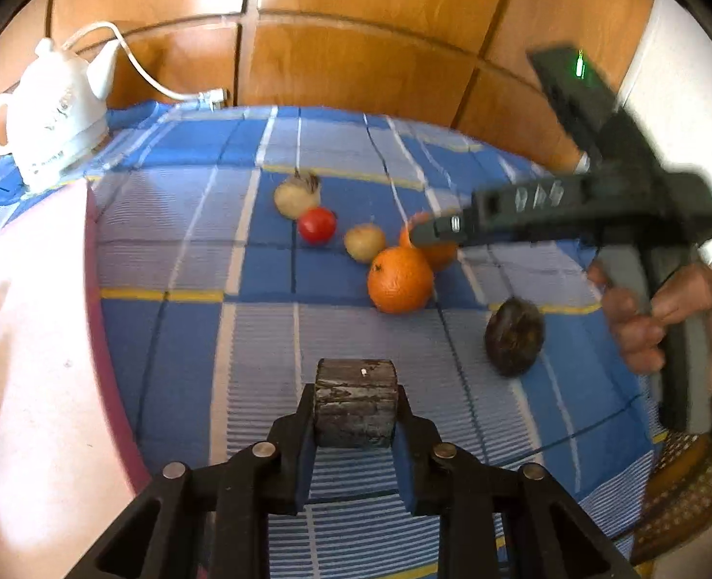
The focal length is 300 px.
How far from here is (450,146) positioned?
40.9cm

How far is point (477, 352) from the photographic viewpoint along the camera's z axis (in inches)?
6.94

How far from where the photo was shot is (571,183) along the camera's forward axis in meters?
0.083

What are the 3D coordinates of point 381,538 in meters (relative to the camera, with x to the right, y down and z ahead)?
(0.012, 0.108, 0.096)

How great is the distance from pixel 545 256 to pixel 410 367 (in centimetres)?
23.2

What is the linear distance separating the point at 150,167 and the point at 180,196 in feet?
0.248

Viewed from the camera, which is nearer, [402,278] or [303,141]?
[402,278]

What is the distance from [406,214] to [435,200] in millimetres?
52

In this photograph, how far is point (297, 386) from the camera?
137 mm

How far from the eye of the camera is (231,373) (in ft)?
0.436

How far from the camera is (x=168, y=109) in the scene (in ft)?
1.125

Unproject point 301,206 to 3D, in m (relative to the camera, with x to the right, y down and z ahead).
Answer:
(-0.039, -0.061, 0.207)

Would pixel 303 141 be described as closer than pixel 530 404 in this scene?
No

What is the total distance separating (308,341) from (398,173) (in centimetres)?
22.5

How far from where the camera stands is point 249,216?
211 mm

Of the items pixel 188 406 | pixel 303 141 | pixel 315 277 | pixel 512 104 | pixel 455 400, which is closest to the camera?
pixel 188 406

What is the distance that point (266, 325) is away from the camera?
15.6 centimetres

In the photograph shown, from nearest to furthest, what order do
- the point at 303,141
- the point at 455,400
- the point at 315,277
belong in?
the point at 455,400
the point at 315,277
the point at 303,141

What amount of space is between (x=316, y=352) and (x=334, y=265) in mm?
67

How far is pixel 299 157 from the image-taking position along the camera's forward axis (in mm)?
284

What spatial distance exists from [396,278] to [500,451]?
0.114 meters

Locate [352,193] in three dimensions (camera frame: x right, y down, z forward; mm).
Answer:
(-3, -86, 259)

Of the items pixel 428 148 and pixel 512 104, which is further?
pixel 512 104
